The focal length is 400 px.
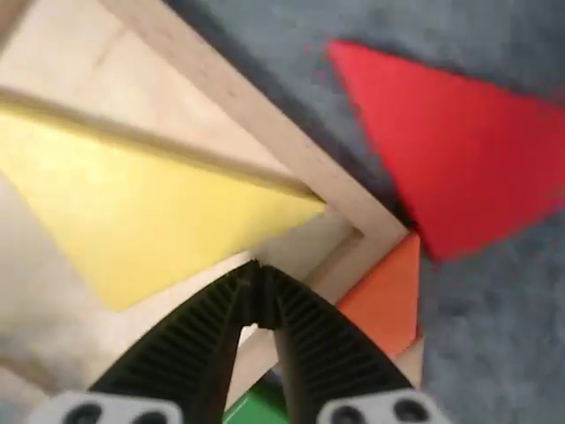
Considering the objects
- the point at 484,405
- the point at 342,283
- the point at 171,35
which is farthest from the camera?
the point at 484,405

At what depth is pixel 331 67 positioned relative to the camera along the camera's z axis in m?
0.101

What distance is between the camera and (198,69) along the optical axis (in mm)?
95

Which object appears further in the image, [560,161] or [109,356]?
[109,356]

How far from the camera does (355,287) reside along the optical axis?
114 millimetres

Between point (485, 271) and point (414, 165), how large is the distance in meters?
0.045

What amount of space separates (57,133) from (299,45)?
0.210ft

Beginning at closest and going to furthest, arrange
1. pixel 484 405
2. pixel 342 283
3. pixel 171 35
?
pixel 171 35
pixel 342 283
pixel 484 405

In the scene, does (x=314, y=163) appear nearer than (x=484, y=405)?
Yes

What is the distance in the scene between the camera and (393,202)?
0.113 meters

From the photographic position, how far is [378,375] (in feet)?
0.271

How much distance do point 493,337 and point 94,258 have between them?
0.406 feet

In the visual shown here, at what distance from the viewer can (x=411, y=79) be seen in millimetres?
95

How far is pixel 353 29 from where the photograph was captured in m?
0.098

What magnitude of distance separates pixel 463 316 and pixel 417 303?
0.076 ft

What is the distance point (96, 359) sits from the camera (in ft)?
0.416

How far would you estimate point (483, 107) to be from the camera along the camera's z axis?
3.83 inches

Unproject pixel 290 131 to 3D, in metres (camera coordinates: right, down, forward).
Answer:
(0.003, -0.019, 0.100)

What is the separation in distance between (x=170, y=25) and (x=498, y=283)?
0.116 metres

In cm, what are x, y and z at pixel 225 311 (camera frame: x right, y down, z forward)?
(-1.3, 2.6, 10.1)

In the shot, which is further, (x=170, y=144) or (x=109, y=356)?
(x=109, y=356)

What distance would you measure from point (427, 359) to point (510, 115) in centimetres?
7.9

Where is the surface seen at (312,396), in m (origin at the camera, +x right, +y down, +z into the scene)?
(0.007, 0.037, 0.078)
